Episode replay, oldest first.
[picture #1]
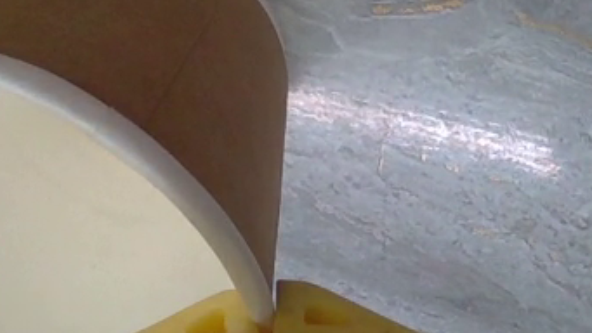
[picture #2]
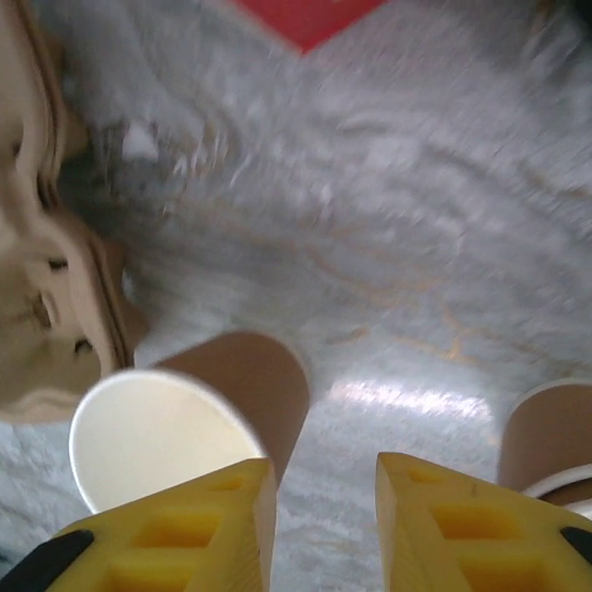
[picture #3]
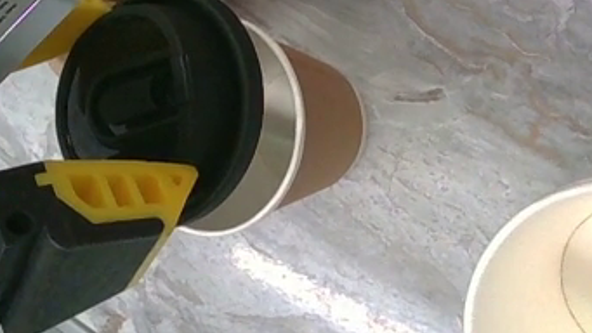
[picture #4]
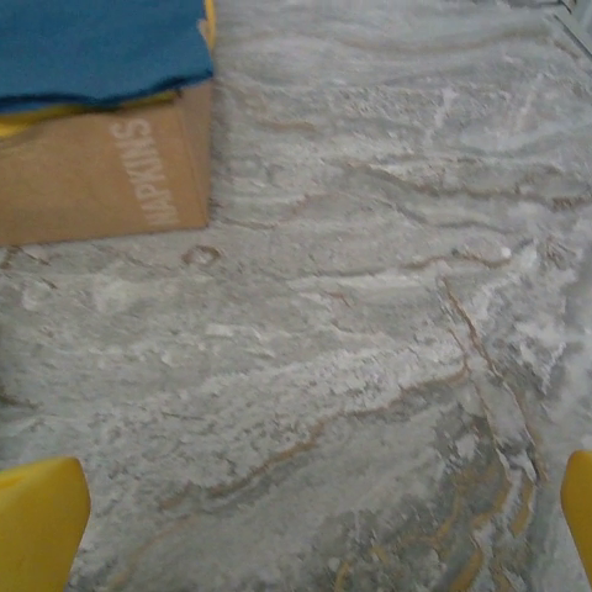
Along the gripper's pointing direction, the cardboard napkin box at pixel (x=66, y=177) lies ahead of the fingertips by 10.2 cm.
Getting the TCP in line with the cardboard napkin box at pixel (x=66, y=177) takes 9.1 cm left and 3.8 cm up.
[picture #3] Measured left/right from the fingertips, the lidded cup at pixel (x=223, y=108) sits 1.2 cm left.
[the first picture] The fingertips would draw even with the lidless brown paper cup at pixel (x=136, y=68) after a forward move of 0.6 cm.
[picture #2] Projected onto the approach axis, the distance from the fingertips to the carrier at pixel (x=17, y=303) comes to 17.0 cm.
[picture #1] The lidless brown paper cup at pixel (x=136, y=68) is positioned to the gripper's left.
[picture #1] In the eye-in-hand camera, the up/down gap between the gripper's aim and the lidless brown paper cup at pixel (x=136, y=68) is 3.6 cm up.
